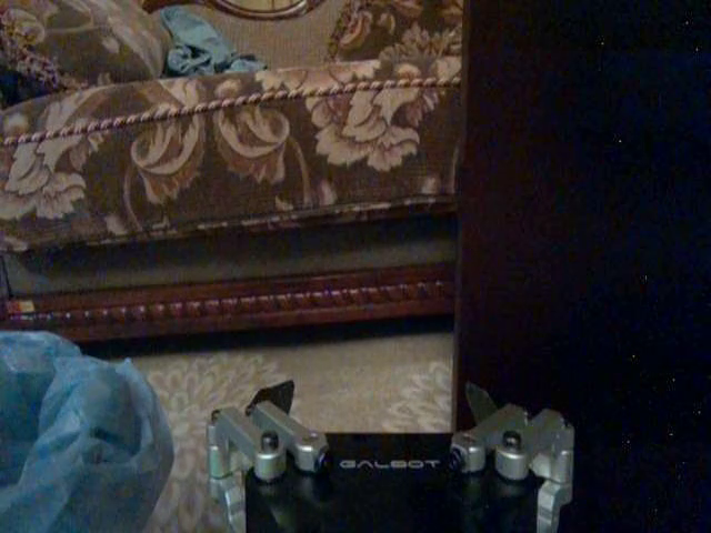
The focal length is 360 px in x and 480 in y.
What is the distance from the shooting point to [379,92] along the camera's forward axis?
2.089 ft

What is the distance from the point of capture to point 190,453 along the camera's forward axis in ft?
2.05

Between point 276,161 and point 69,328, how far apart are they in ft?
1.83

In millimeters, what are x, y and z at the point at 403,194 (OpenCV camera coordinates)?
(79, -108, 650)

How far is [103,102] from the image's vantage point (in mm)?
647

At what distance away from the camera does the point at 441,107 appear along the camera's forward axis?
64.0 centimetres

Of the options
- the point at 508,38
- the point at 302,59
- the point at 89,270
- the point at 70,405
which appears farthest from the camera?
the point at 302,59

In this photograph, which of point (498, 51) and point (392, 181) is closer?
point (498, 51)

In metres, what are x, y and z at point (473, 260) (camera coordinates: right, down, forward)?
(0.127, -0.012, 0.404)

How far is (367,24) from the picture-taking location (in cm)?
117.4

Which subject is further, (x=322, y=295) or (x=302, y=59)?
(x=302, y=59)

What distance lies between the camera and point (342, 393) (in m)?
0.73

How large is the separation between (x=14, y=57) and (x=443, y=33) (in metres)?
1.10

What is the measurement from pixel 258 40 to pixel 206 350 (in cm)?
98.5

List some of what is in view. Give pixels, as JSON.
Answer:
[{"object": "dark cabinet", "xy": [583, 222]}]

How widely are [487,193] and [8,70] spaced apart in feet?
3.12

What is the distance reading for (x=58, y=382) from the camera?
0.28 meters

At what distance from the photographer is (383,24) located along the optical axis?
46.12 inches
